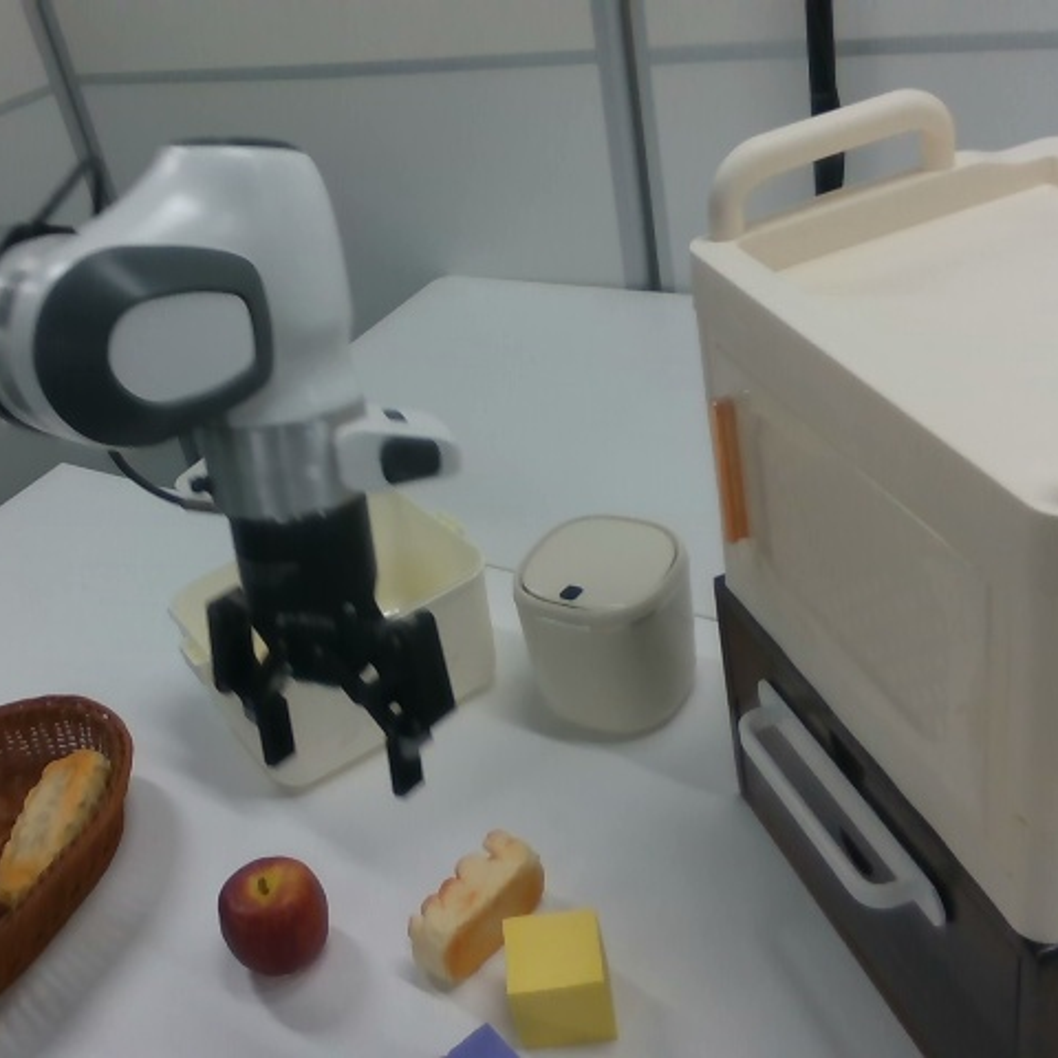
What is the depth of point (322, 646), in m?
0.704
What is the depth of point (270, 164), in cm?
61.6
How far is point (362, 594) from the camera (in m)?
0.697
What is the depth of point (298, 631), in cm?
72.2
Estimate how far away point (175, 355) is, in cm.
58.5
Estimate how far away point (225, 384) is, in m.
0.604
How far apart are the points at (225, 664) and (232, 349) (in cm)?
22.9
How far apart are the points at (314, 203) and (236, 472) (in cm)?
13.5
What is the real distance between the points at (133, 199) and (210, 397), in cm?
9.8
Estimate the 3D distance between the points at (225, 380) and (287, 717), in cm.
25.4
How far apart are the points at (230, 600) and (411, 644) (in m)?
0.127
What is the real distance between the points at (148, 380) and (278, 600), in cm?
15.3
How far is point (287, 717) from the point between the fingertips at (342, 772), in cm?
4.9
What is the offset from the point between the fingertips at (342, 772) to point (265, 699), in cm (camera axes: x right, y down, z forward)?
-4.5, -4.0, 0.8
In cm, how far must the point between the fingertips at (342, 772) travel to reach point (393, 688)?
6.9
